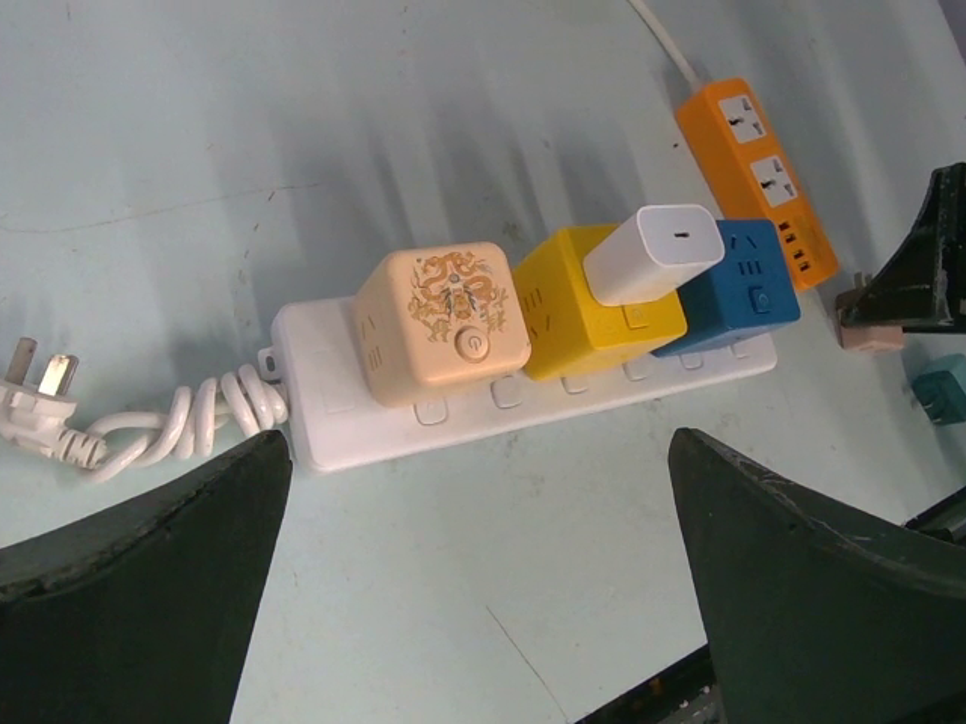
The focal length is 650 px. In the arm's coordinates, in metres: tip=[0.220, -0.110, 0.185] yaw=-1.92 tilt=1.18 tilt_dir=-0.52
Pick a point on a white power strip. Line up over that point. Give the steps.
White power strip: pixel (353, 433)
Spot straight below the gripper: (331, 491)
Offset right in the picture: about 0.002 m
Offset up in the picture: about 0.023 m
Picture right, in the arm's axes = (cos(yaw), sin(yaw)) = (cos(-1.92), sin(-1.92)) = (-0.342, -0.940)
Picture up, in the arm's axes = (-sin(yaw), cos(yaw)) = (0.940, -0.342)
Move = offset right * picture right + offset up * picture up = 0.002 * (-0.342, -0.940) + 0.023 * (0.940, -0.342) = (0.021, -0.010) m
Goal = tip + move = (0.220, -0.110) + (0.021, -0.010) = (0.241, -0.120) m
Distance to move = sqrt(0.021^2 + (-0.010)^2) = 0.023 m
Lined up already (within 0.02 m)? 0.023 >= 0.02, so no
